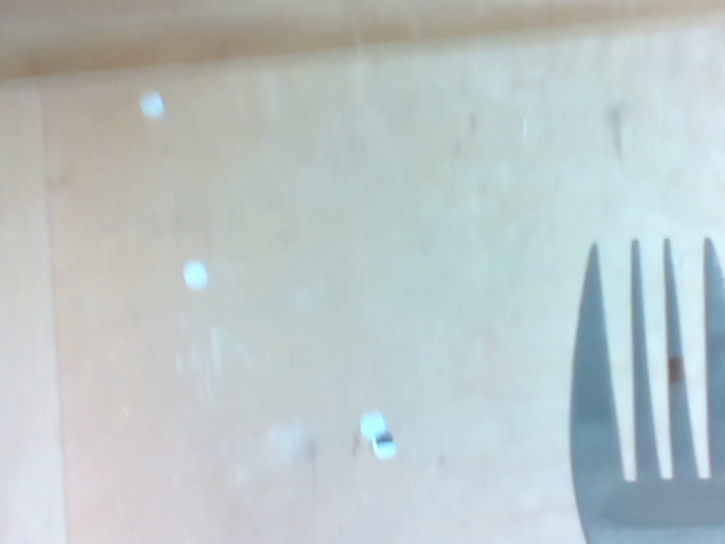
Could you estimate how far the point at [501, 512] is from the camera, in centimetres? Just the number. 39.8
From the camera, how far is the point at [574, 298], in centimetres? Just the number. 39.9
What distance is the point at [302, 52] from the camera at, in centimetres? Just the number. 22.2
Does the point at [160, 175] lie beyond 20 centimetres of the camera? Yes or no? yes
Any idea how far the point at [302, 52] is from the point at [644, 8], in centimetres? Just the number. 6.6
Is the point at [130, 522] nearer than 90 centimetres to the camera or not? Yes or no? yes
